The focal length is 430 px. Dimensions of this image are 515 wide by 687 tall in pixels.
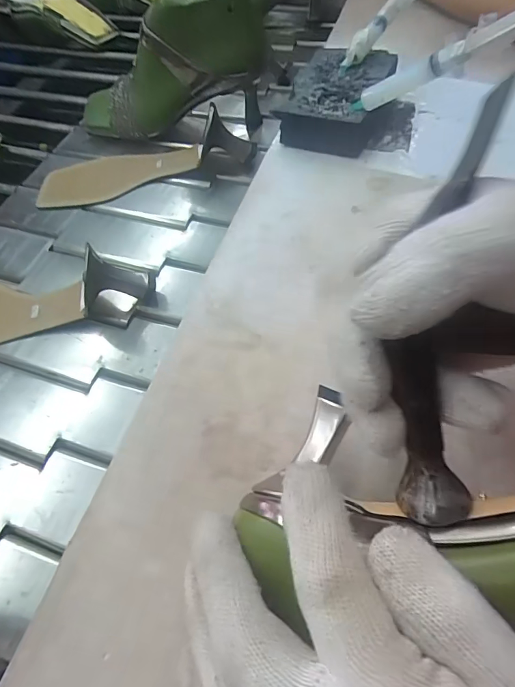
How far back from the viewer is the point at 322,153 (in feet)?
1.288

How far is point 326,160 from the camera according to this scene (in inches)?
15.41

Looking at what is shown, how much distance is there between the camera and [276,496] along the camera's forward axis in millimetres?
193

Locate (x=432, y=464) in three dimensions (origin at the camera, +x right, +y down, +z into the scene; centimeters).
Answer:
(7.1, 4.9, 17.3)

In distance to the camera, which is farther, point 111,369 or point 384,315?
point 111,369

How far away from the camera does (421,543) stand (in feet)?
0.495

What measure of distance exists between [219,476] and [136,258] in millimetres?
259

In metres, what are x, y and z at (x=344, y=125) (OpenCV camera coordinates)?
(0.074, -0.185, 0.364)

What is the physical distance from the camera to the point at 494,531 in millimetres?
166

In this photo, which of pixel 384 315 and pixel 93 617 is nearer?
pixel 384 315

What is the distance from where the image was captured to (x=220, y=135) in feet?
1.499

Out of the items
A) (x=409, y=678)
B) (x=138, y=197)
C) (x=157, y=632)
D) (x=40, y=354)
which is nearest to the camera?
(x=409, y=678)

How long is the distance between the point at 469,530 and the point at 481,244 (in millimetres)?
112

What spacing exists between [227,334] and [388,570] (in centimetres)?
18.4

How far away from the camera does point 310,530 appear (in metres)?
0.157

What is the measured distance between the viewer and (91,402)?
33.9cm

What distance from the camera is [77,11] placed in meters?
0.665

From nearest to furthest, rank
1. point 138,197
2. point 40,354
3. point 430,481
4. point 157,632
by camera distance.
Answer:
point 430,481, point 157,632, point 40,354, point 138,197

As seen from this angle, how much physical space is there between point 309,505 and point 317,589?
0.029m

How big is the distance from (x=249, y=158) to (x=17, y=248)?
0.265 m

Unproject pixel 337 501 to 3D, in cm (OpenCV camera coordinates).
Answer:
(3.1, 6.1, 16.6)

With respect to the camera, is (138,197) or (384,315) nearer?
(384,315)

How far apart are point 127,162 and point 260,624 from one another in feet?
1.588
